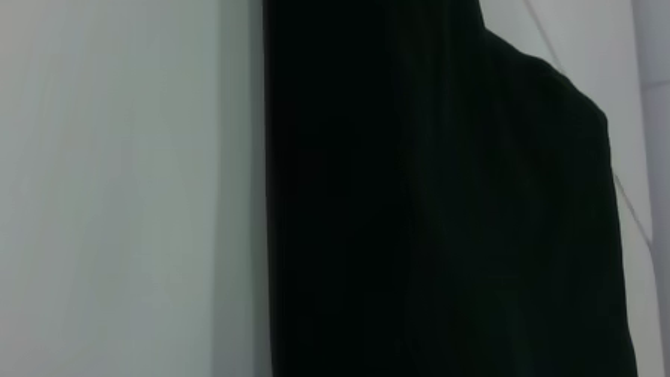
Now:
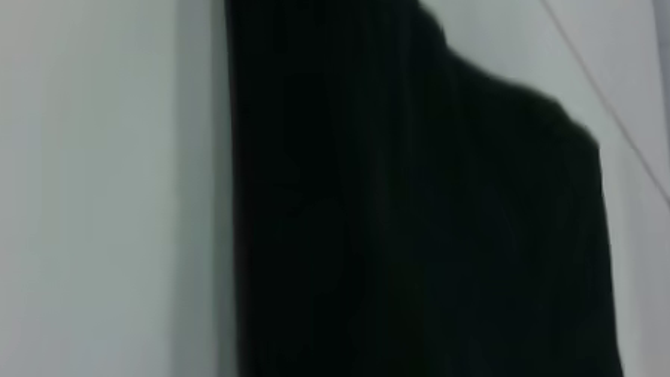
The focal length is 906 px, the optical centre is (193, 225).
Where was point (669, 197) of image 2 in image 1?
[649, 241]
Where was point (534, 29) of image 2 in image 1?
[528, 49]
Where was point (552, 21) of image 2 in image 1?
[545, 45]
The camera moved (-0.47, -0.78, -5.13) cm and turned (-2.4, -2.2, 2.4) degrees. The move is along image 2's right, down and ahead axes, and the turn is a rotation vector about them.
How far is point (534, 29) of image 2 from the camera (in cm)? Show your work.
Match in image 1: (528, 49)
Lens distortion: small
With the camera's turn undone = (528, 49) rotated by (2.4, 2.2, -2.4) degrees = (563, -9)
Shift in y = -9 - 29 = -38 px
Pixels from centre = -9 - 225 = -234 px
Depth = (focal length · move down - pixels from centre · move ahead) / shift = (906 · (-0.78) - (-234) · (-5.13)) / (-38) = (-706.68 - 1200.42) / (-38) = -1907.1 / (-38) = 50.2 cm
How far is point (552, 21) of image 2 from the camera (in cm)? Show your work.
Match in image 1: (545, 45)
Lens distortion: small
With the camera's turn undone = (545, 45) rotated by (2.4, 2.2, -2.4) degrees = (580, -14)
Shift in y = -14 - 21 = -35 px
Pixels from centre = -14 - 225 = -239 px
Depth = (focal length · move down - pixels from centre · move ahead) / shift = (906 · (-0.78) - (-239) · (-5.13)) / (-35) = (-706.68 - 1226.07) / (-35) = -1932.75 / (-35) = 55.2 cm
